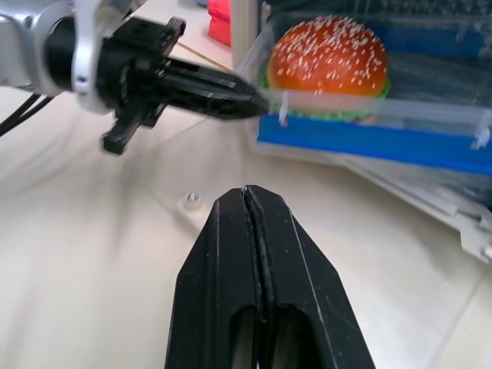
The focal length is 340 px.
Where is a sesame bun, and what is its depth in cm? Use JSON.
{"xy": [328, 53], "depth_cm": 24.0}
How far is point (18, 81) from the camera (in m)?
0.205
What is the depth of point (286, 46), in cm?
25.9
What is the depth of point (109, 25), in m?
0.197
